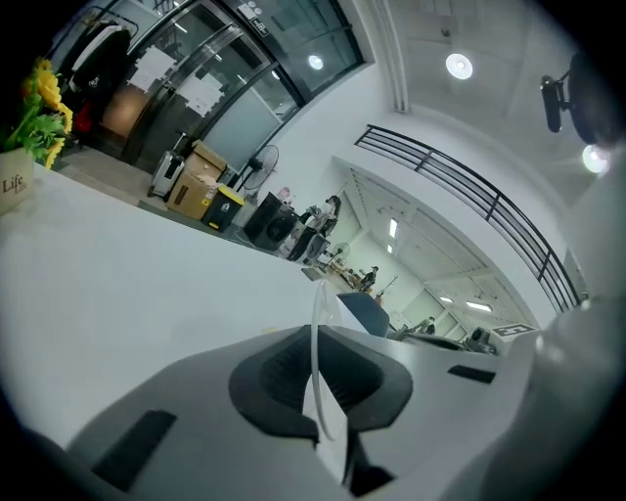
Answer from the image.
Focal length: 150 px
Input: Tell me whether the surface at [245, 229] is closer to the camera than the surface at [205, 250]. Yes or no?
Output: No
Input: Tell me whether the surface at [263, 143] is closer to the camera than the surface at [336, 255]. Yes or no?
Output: Yes
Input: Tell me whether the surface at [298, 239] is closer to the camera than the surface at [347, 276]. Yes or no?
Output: Yes
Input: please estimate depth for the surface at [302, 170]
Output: Roughly 9.1 ft
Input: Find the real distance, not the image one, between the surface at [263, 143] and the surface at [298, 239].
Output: Roughly 6.2 ft
